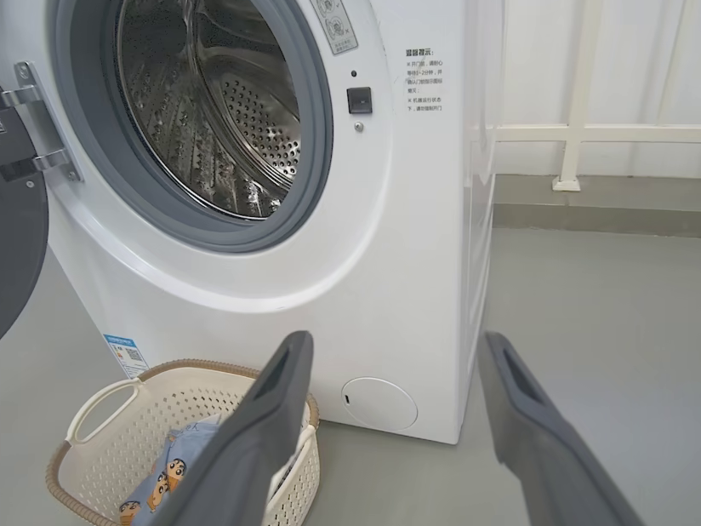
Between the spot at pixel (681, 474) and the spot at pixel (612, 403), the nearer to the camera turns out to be the spot at pixel (681, 474).
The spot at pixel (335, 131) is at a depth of 38.3 cm.
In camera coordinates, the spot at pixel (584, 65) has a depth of 89.2 cm.
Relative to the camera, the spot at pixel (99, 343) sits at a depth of 88.2 cm.
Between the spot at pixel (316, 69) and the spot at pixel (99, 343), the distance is 78.6 cm.
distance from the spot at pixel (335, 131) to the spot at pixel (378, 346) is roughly 23.9 cm
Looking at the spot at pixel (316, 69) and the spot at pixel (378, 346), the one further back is the spot at pixel (378, 346).
